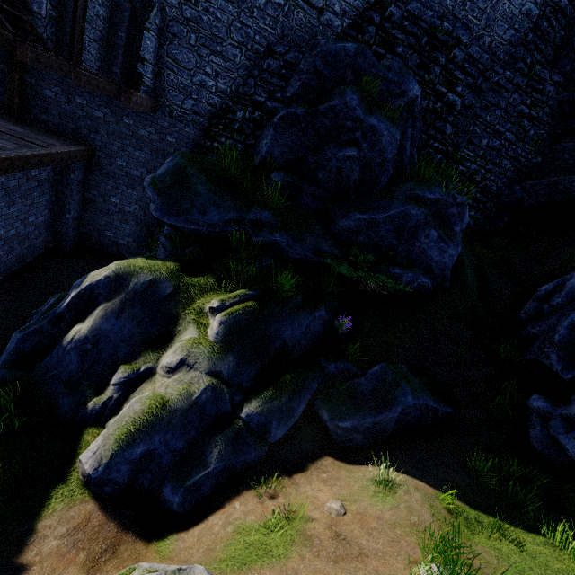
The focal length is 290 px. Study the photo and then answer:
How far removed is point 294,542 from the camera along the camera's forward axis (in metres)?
4.26

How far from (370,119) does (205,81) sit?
20.7ft

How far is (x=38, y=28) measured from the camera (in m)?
8.92

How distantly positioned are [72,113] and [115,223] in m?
3.93

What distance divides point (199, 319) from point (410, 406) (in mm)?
5306

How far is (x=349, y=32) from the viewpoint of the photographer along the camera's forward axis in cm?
1036

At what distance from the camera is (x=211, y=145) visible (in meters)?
11.0

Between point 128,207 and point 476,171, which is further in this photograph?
point 476,171

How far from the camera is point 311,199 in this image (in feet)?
28.9

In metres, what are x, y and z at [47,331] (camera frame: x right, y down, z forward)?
(-4.84, 0.90, 5.79)

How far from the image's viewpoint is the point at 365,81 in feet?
29.8

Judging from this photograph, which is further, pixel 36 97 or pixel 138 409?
pixel 36 97

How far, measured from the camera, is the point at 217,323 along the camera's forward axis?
596 centimetres

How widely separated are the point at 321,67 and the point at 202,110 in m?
4.63

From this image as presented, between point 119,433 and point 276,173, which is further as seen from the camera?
point 276,173

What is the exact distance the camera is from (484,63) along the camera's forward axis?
11.3m

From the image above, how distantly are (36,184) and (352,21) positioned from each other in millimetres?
12075

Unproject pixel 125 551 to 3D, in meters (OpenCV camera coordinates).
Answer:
(-2.49, 4.04, 4.41)

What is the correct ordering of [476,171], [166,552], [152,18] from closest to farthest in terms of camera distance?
[166,552]
[152,18]
[476,171]

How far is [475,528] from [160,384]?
6264mm

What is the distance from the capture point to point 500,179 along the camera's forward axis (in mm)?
13180

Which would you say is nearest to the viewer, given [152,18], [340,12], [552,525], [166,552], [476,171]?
[166,552]

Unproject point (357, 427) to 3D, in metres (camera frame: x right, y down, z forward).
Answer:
(1.56, 3.12, 6.43)
